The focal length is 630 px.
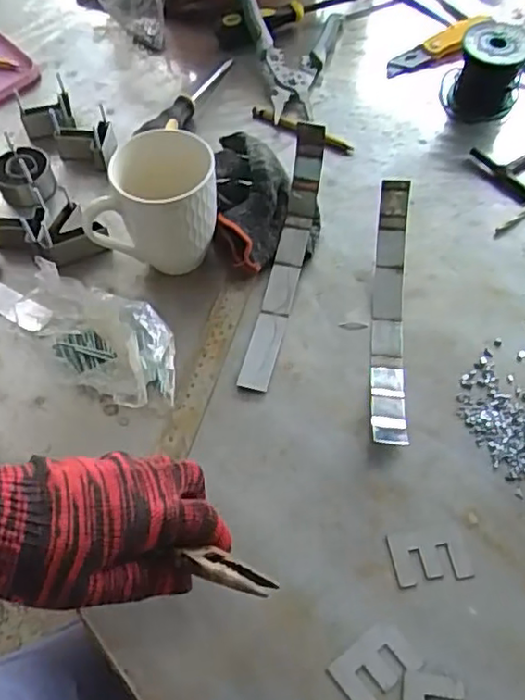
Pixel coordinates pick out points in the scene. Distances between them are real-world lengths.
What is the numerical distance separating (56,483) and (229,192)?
0.353 metres

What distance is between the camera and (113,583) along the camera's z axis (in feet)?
1.100

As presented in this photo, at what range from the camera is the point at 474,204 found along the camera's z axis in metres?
0.633

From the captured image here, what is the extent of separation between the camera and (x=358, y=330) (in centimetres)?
55.4

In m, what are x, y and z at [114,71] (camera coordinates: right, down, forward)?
(-0.174, -0.326, 0.764)

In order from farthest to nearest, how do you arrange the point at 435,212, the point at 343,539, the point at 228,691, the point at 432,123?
the point at 432,123 > the point at 435,212 > the point at 343,539 > the point at 228,691

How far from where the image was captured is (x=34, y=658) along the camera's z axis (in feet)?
1.499

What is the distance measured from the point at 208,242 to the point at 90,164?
7.71 inches

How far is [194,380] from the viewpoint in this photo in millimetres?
527

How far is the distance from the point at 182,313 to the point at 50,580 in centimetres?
29.3

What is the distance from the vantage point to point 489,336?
544mm

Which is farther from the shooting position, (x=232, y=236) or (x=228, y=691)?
(x=232, y=236)

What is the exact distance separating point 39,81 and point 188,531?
62.0cm

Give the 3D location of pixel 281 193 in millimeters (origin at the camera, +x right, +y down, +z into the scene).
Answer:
(18, -144, 598)

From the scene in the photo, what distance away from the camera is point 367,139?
691mm

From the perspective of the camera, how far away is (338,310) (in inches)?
22.27

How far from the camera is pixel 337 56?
77.6cm

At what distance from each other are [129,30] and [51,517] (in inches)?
26.37

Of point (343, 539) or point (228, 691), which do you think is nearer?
point (228, 691)

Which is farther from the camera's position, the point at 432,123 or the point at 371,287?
the point at 432,123

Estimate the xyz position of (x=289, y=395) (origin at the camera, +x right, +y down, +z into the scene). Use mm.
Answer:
(22, 38, 519)

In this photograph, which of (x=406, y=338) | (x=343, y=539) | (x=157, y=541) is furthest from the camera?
(x=406, y=338)

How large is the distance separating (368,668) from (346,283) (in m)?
0.322
